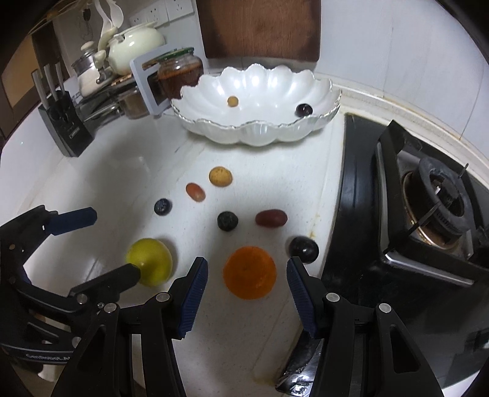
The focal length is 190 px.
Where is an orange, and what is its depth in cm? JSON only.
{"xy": [248, 272], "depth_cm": 14.0}
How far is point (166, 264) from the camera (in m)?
0.154
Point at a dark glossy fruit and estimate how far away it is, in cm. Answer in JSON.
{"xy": [303, 247], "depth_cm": 15.6}
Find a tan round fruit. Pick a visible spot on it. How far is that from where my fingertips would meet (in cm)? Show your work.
Where the fingertips would meet: at (248, 262), depth ≈ 12.9 cm
Tan round fruit: at (219, 175), depth ≈ 21.5 cm
Ahead = object depth - fingertip depth = 21.5 - 12.9 = 8.6 cm
Right of the fingertips ≈ -3.2 cm
Down from the fingertips ≈ -7.6 cm
Distance = √(ahead² + right² + down²) = √(8.6² + (-3.2)² + (-7.6)²) = 11.9 cm
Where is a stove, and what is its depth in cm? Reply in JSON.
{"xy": [381, 234], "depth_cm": 16.3}
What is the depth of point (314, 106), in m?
0.291
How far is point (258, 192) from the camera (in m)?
0.223
